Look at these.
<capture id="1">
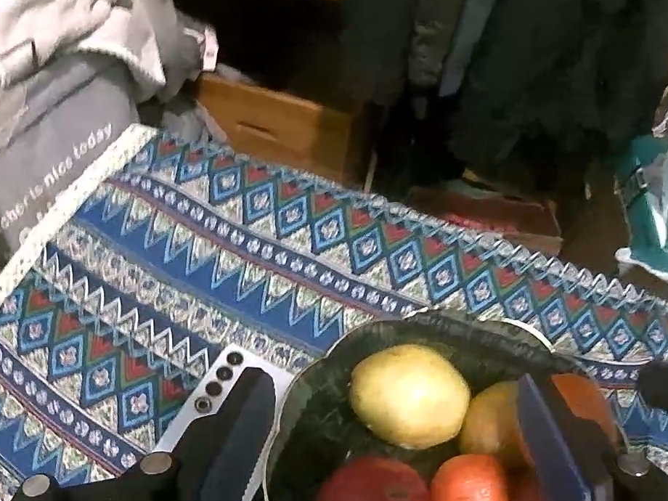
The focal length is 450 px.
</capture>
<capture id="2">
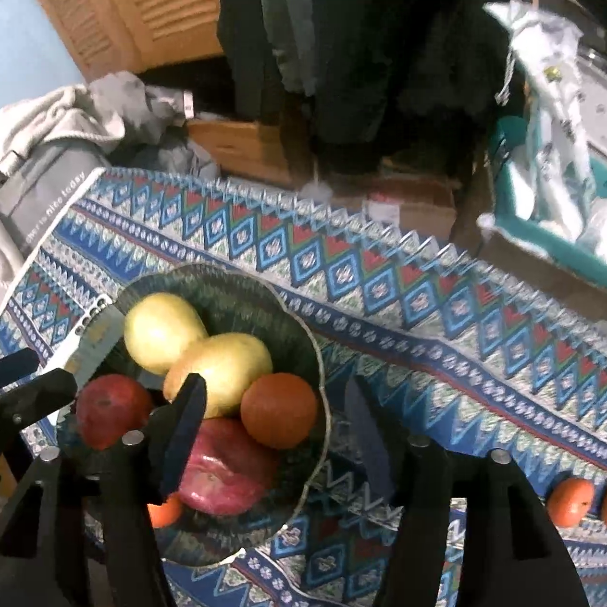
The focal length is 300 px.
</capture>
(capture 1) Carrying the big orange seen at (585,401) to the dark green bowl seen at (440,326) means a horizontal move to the left in the frame.
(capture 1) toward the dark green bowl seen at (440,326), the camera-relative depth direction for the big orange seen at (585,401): farther
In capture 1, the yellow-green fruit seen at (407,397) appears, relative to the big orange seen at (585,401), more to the left.
